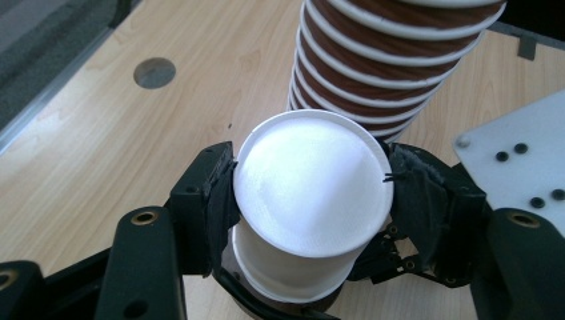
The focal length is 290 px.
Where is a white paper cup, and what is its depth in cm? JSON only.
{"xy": [312, 192], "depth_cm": 9.3}
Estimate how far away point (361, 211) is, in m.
0.090
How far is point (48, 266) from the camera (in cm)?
24.7
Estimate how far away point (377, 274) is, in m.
0.192
